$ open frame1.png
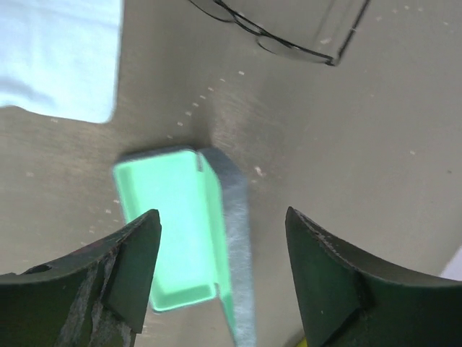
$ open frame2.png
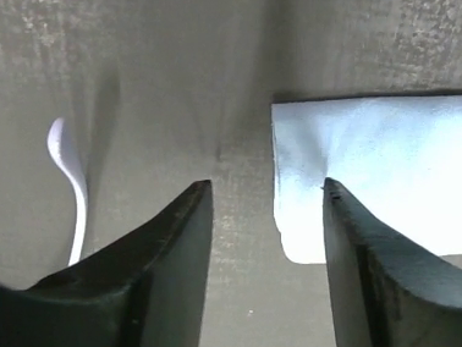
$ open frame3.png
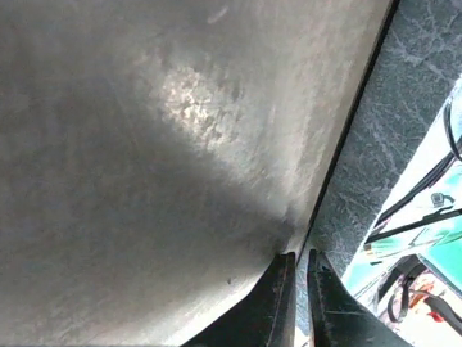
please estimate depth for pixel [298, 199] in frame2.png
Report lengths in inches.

6.5 inches

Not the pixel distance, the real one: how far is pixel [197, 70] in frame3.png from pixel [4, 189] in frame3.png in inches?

1.0 inches

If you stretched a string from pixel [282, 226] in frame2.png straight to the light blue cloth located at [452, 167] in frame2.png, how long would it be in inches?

2.4 inches

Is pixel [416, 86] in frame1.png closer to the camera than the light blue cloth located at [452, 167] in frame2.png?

no

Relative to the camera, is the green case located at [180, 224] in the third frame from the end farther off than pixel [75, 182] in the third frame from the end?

yes

